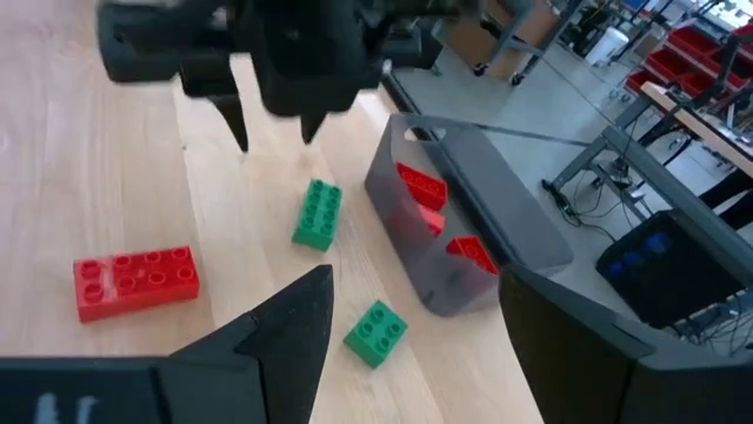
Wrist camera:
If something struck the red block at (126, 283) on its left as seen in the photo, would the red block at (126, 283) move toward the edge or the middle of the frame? the middle
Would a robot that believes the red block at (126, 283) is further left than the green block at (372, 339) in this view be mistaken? no
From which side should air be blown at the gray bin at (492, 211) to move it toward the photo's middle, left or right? right
